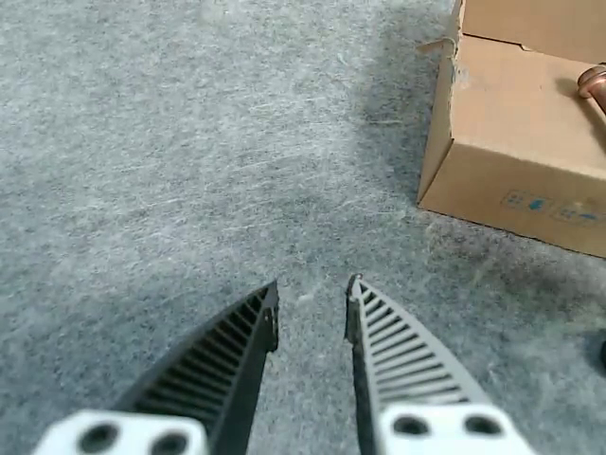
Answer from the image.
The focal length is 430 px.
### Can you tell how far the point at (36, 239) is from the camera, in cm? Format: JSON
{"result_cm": 19.7}

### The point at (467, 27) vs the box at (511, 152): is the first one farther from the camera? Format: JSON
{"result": true}

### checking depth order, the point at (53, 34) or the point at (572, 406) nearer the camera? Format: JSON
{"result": "point at (572, 406)"}

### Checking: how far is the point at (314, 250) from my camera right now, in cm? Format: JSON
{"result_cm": 19.9}

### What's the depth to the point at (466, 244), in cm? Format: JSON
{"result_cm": 20.4}

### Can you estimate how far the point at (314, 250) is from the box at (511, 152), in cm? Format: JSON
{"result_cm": 9.2}

